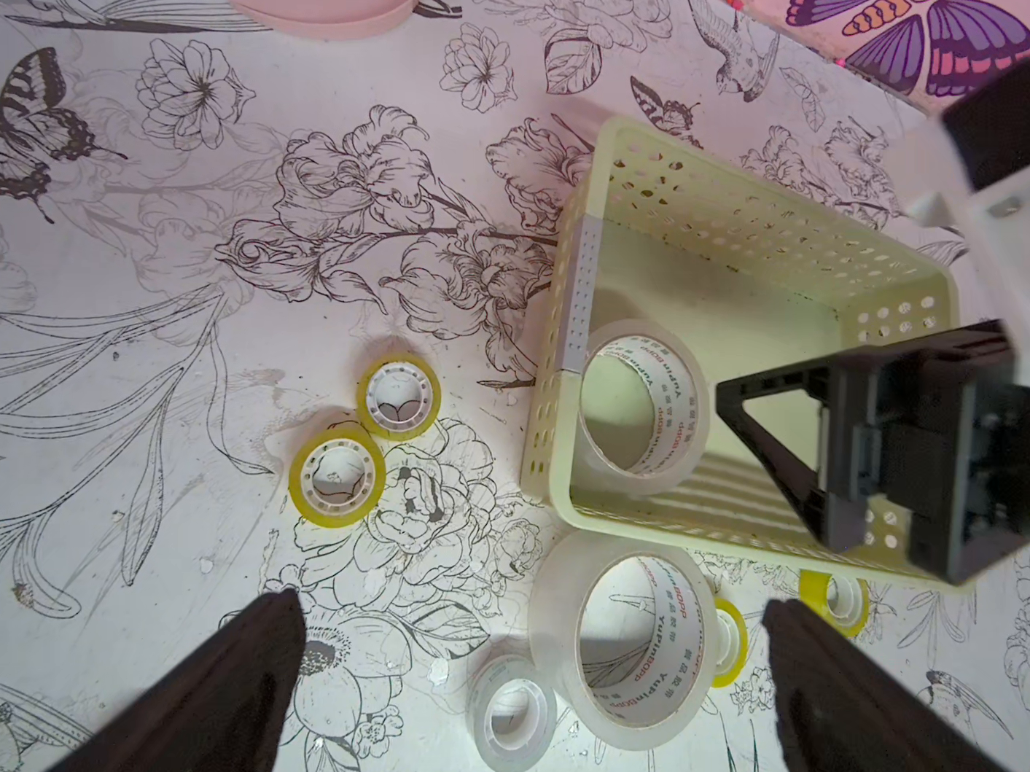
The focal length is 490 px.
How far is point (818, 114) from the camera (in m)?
0.475
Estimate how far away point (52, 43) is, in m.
0.259
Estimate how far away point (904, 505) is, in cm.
15.6
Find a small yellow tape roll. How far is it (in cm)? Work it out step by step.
Pixel: (845, 611)
Opposite edges: (800, 598), (869, 611)
Size in the image = sqrt((869 - 800)^2 + (611 - 598)^2) = 70 px
Real size: about 5.3 cm
Depth = focal length * real size / size in the image = 490 * 5.3 / 70 = 37.1 cm
